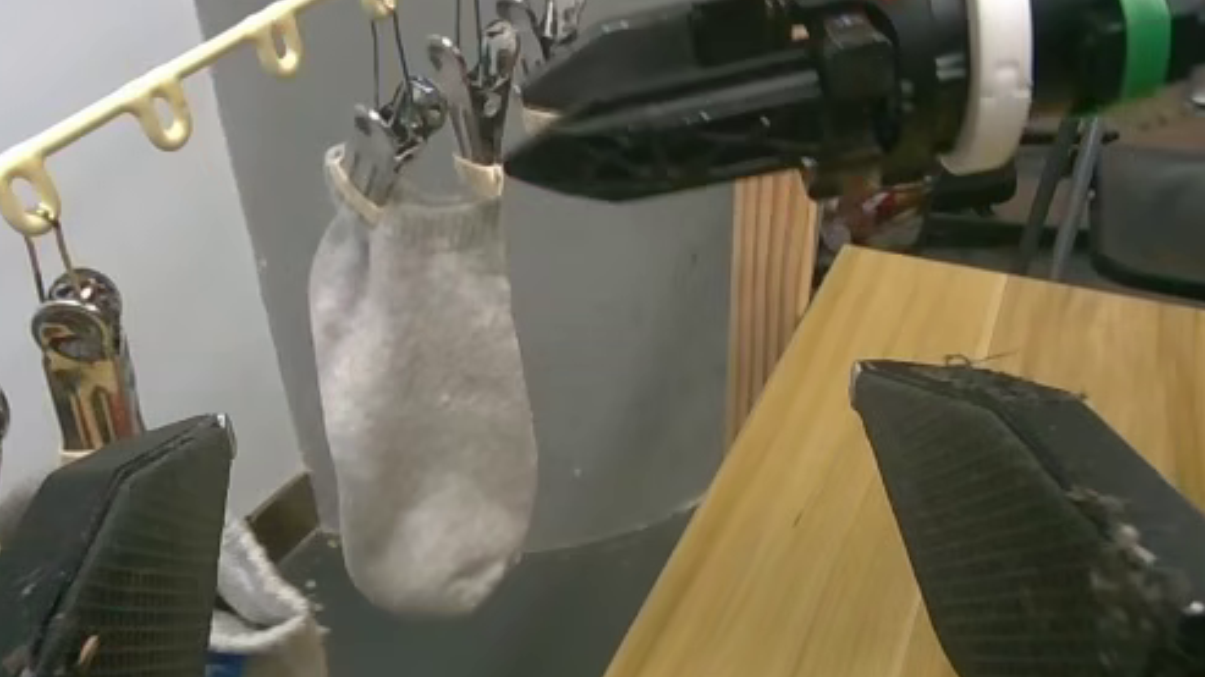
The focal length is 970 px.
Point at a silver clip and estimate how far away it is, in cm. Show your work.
Position in the image: (76, 321)
Opposite edges: (36, 344), (123, 329)
Size in pixels = sqrt((123 - 36)^2 + (344 - 329)^2) = 88 px
True size: about 1.7 cm
Distance from the camera = focal length * true size / size in pixels = 970 * 1.7 / 88 = 18.7 cm
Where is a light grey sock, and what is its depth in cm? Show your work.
Position in the image: (426, 402)
Opposite edges: (322, 390), (521, 366)
Size in pixels = sqrt((521 - 322)^2 + (390 - 366)^2) = 200 px
True size: about 6.4 cm
Distance from the camera = focal length * true size / size in pixels = 970 * 6.4 / 200 = 31.0 cm
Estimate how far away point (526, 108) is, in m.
0.230
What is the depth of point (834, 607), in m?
0.375
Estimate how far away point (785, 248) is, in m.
0.552
